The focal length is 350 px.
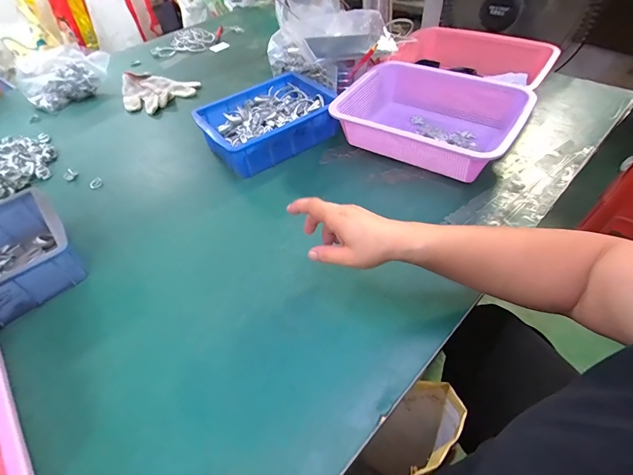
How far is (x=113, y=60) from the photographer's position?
1036 mm

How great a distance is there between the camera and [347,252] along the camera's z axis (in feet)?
1.295

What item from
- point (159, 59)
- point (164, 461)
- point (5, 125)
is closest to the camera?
point (164, 461)

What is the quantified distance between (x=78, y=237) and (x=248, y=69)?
59.2 cm

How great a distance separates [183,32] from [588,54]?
1.884 m

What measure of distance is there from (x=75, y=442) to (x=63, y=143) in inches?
25.27

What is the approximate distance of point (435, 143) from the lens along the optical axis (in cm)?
53.7

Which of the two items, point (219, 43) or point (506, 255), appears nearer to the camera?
point (506, 255)

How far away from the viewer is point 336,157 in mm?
665

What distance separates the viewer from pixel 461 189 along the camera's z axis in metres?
0.581

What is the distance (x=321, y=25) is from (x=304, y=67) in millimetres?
126

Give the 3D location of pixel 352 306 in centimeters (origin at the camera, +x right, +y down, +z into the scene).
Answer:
(4.7, 8.9, 45.4)

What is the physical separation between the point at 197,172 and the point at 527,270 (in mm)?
567

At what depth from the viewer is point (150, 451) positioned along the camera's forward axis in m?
0.358

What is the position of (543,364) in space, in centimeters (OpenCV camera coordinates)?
(39.6, 22.2, 61.8)

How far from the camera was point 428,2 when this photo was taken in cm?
82.1

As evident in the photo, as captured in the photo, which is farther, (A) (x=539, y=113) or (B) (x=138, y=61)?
(B) (x=138, y=61)

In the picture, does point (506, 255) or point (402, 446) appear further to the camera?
point (402, 446)

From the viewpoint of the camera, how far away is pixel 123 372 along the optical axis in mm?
417

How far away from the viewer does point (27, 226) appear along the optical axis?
560 mm

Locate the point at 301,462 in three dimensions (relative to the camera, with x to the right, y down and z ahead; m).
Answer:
(-0.014, 0.219, 0.346)

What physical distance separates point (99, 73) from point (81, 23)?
176.9 centimetres

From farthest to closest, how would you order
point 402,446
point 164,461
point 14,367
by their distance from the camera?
point 402,446, point 14,367, point 164,461
